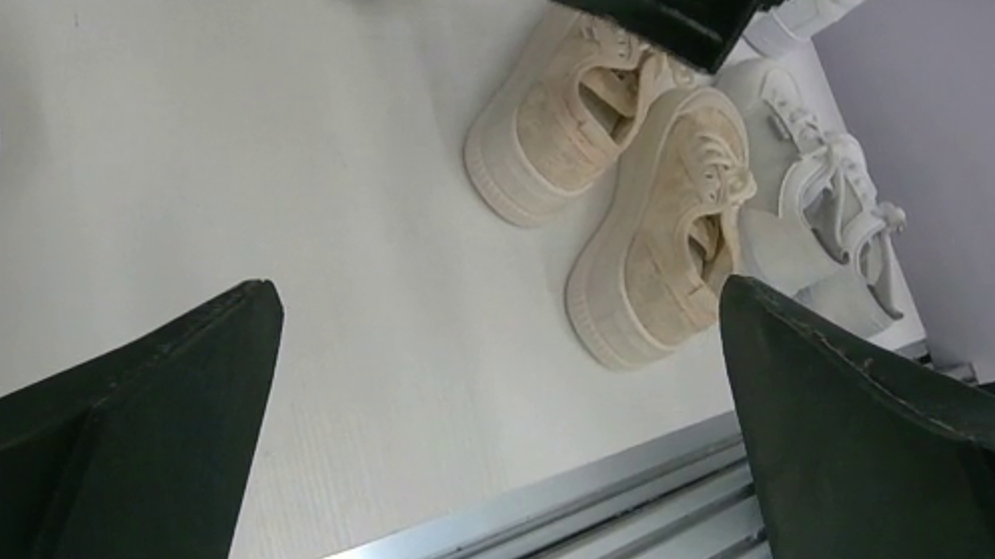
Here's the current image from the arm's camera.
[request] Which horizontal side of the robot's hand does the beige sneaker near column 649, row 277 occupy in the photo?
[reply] Right
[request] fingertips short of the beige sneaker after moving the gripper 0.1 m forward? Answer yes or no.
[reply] Yes
